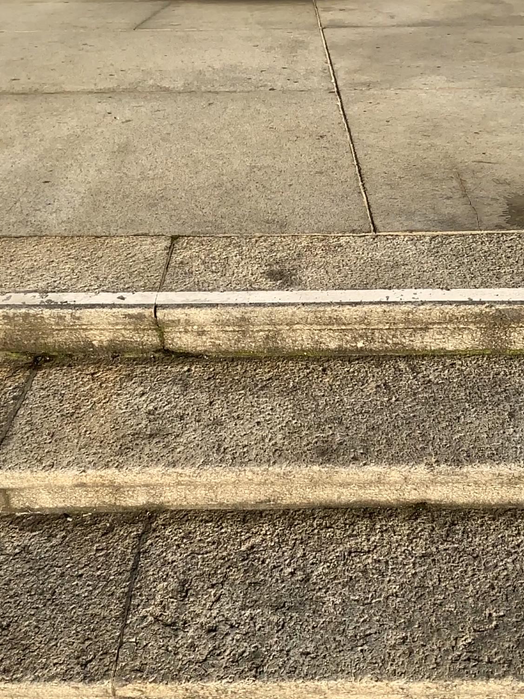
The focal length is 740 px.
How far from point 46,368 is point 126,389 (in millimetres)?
194

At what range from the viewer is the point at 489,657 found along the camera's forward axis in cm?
110

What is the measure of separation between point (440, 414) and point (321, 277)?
1.24 ft

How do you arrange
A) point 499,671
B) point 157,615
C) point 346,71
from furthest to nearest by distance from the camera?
point 346,71 → point 157,615 → point 499,671

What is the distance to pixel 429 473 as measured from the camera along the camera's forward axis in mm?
1306

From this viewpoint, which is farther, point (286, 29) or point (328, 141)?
point (286, 29)

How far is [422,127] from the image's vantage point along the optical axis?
2.42 metres

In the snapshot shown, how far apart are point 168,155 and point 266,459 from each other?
4.06 feet

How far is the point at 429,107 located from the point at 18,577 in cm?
212

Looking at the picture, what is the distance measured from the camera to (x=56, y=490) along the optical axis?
1379 mm

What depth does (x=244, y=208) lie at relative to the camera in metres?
1.87

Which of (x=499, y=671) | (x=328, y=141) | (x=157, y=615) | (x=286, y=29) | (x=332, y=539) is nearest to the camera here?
(x=499, y=671)

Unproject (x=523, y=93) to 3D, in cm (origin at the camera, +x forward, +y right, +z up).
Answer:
(278, 100, 98)

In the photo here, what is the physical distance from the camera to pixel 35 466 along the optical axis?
1.32 m

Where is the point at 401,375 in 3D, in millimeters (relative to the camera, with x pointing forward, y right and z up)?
(1482, 282, -52)

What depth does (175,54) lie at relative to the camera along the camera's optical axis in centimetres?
355

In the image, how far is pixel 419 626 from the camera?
1150mm

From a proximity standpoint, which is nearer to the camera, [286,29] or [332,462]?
[332,462]

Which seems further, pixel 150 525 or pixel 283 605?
pixel 150 525

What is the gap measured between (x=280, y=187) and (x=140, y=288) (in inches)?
25.0

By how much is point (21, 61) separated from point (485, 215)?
2574 mm

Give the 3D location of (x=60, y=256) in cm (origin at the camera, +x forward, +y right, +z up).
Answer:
(166, -45, 21)

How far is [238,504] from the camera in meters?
1.38
